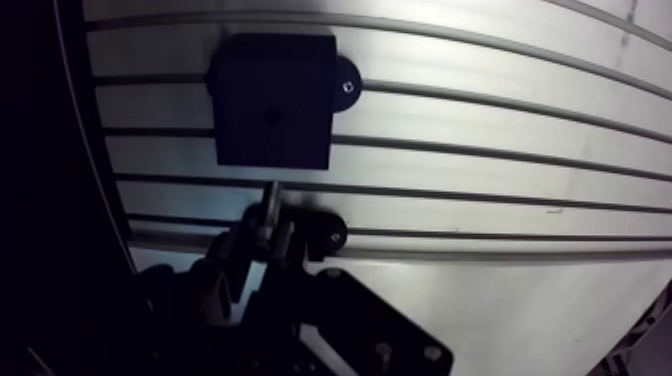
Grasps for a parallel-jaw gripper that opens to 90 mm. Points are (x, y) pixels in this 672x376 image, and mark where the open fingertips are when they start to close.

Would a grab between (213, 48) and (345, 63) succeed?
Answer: Yes

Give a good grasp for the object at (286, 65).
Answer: [[211, 59], [346, 56]]

